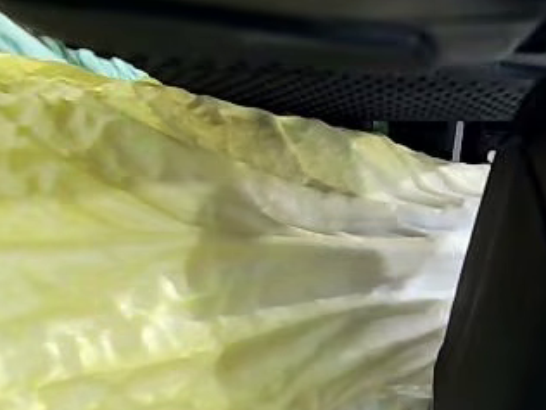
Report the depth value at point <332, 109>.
The depth is 8.5 centimeters.
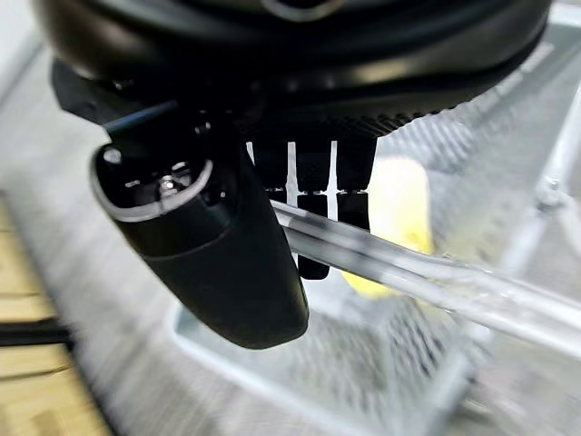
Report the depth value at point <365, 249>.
The depth is 11.5 centimeters.
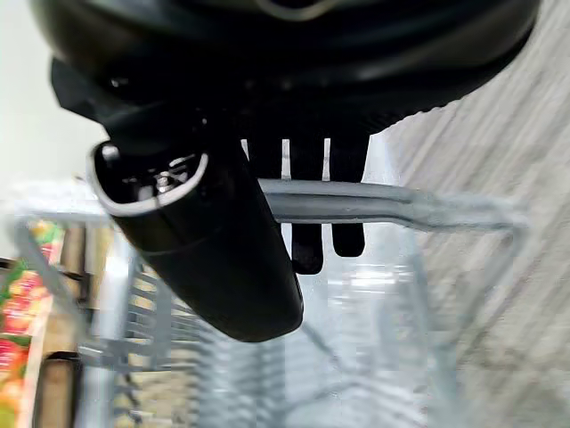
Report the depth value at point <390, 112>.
The depth is 6.3 centimeters.
